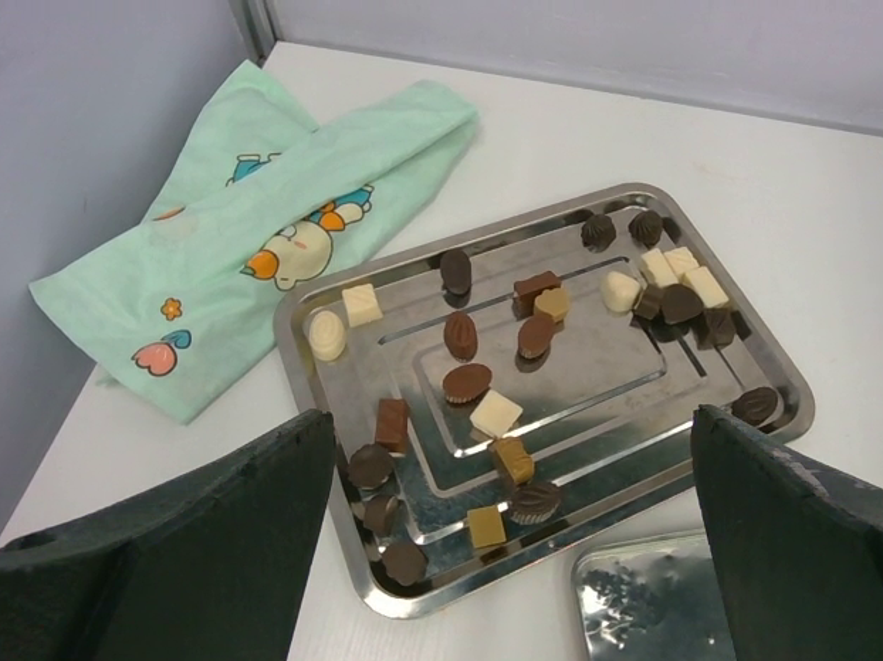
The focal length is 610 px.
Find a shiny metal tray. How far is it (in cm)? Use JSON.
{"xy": [612, 393], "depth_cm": 45.2}
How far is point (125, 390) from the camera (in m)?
0.429
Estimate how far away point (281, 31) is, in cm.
63.6
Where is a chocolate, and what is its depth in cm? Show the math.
Pixel: (466, 382)
Edge pixels: (443, 391), (491, 375)
Span in pixels = √((491 − 443)² + (391 − 375)²) = 51 px
Physical span ≈ 3.6 cm
Distance = focal length × physical span ÷ span in pixels = 610 × 3.6 ÷ 51 = 43.1 cm
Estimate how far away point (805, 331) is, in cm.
49.2
